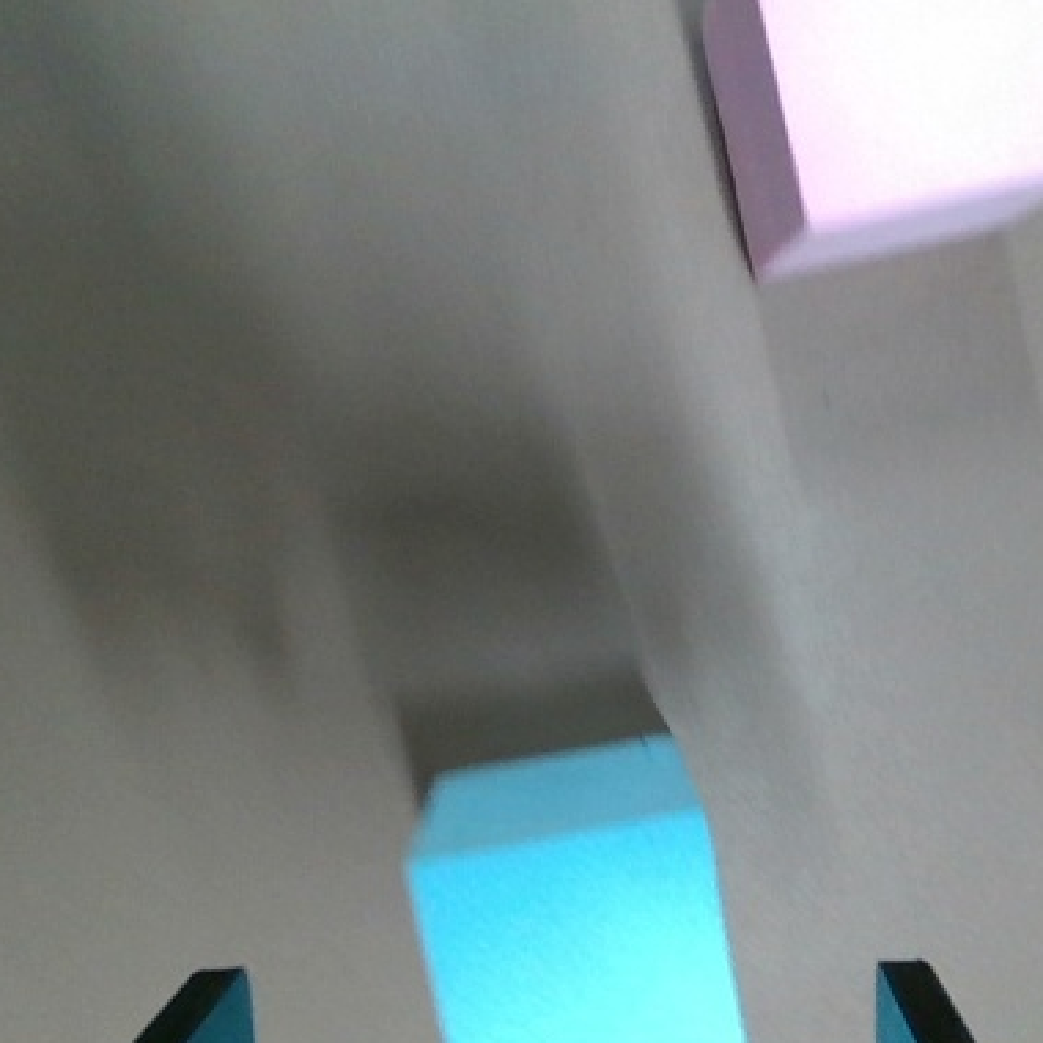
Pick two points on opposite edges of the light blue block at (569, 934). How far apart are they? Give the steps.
Actual size: about 5.5 cm
Edges: (426, 961), (720, 906)
Size in pixels = sqrt((720 - 426)^2 + (961 - 906)^2) = 299 px
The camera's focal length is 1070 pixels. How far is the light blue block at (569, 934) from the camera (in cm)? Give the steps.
Depth = focal length * actual size / size in pixels = 1070 * 5.5 / 299 = 19.7 cm
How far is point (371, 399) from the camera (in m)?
0.248
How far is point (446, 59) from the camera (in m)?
0.239
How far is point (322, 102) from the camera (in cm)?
23.9
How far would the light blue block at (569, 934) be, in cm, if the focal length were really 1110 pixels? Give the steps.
Depth = focal length * actual size / size in pixels = 1110 * 5.5 / 299 = 20.4 cm
